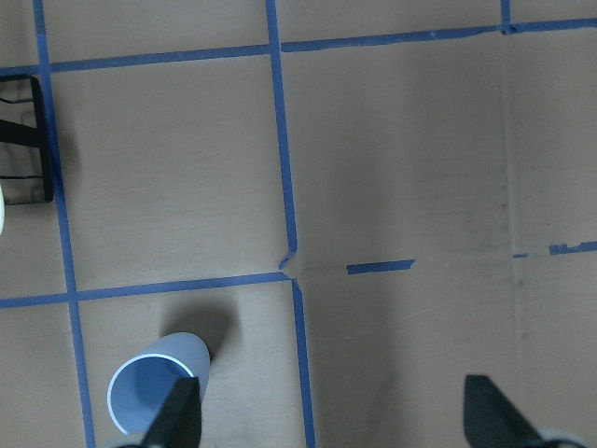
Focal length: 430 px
Need the left-right offset of the cup located at column 142, row 383 wrt the fingertips.
0.168 meters to the left.
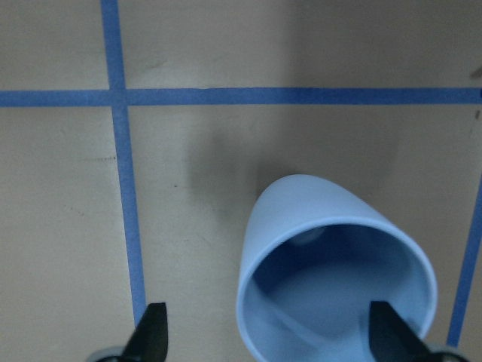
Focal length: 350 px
Need the left-right offset of the cup located at column 312, row 286 wrt the fingertips.
0.027 meters to the right.
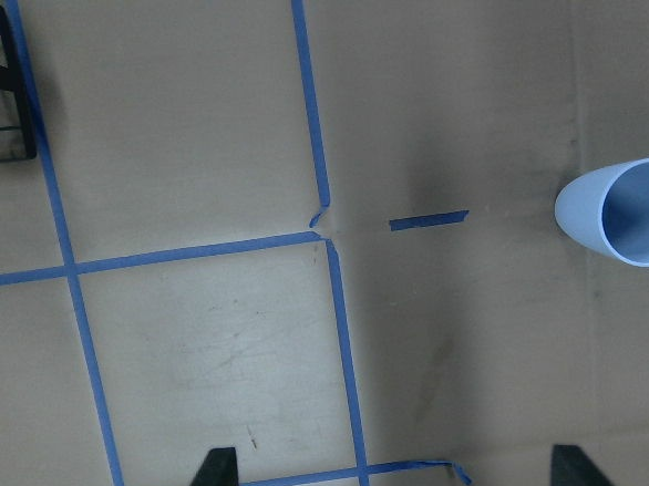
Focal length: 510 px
Need the left-right offset of the cup located at column 634, row 210 wrt the fingertips.
0.228 meters to the right.
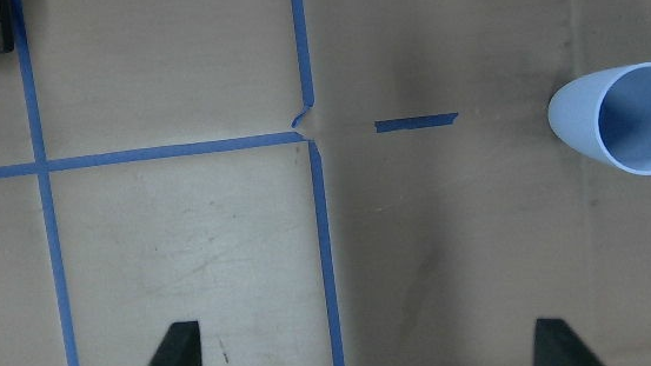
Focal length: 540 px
Need the left-right offset of the cup located at column 632, row 117 wrt the fingertips.
0.240 meters to the right.
